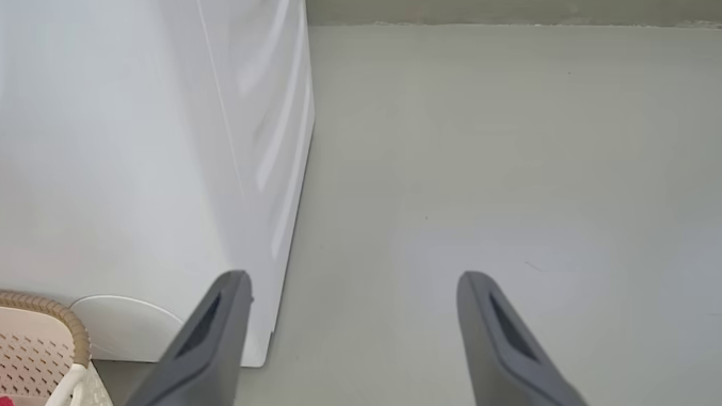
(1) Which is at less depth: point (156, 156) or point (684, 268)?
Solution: point (156, 156)
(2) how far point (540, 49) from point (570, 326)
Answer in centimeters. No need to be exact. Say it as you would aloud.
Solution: fifty-four centimetres
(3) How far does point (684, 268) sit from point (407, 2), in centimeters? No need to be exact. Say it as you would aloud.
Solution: sixty-two centimetres
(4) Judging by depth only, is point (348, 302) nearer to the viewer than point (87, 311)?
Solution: no
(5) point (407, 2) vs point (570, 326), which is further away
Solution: point (407, 2)
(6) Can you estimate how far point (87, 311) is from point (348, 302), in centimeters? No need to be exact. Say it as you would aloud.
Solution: twenty-four centimetres
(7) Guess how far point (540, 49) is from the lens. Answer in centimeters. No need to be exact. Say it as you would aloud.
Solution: eighty-nine centimetres
